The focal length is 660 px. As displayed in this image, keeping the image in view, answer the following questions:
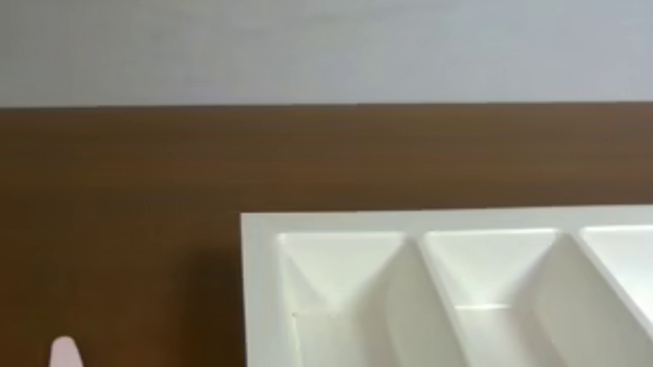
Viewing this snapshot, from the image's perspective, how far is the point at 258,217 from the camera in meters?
0.359

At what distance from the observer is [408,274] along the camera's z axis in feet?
1.157

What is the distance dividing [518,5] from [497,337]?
34.5cm

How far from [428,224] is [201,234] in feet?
0.487

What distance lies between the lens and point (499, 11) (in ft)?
1.990

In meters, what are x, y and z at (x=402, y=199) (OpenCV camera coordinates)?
(0.052, 0.012, 0.481)

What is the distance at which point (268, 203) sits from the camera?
464 millimetres

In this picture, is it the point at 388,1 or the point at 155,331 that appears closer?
the point at 155,331

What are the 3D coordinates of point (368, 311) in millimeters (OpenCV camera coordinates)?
(21, 71, 370)

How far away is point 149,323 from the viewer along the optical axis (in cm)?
34.9

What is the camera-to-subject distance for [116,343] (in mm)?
333

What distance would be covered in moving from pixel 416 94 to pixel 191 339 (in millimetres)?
371

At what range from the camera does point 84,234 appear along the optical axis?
41.7cm

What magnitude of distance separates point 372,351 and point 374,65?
327 millimetres

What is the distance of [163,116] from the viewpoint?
0.584 meters

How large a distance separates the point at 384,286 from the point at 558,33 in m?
0.364

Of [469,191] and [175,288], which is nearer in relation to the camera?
[175,288]

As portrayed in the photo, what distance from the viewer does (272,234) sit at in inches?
13.66

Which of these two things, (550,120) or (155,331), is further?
(550,120)

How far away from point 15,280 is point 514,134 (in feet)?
1.360

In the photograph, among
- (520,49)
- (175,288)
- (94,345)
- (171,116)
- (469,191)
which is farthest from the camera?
(520,49)

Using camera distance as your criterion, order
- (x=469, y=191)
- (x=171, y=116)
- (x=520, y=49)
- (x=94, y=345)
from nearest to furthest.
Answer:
(x=94, y=345) → (x=469, y=191) → (x=171, y=116) → (x=520, y=49)

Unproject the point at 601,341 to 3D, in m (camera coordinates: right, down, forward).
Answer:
(0.127, 0.075, 0.330)
